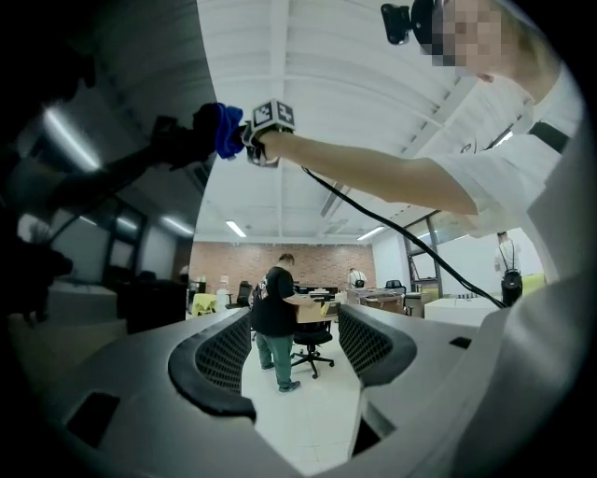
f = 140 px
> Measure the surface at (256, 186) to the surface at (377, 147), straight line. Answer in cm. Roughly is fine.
203 cm
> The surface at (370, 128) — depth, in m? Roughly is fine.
1.29 m
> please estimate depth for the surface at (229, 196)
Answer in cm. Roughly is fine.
269 cm
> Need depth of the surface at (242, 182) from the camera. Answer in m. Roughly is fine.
2.29 m
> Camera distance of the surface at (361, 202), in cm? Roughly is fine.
266 cm
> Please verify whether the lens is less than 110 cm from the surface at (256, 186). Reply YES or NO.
NO
